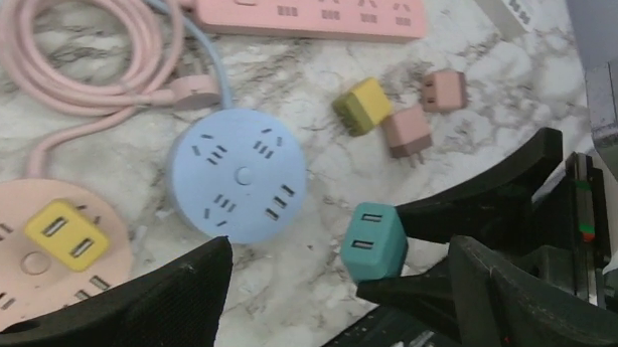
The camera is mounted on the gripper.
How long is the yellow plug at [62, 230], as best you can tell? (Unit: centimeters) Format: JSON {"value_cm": 4.0}
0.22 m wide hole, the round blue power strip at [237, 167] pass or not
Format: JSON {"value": true}
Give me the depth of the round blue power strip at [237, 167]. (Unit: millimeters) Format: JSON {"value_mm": 343}
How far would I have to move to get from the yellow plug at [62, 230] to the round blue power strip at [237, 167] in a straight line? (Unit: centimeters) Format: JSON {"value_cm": 12.8}
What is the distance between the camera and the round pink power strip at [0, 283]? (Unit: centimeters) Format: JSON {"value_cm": 26.4}
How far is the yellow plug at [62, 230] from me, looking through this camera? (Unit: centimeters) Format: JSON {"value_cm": 24.4}
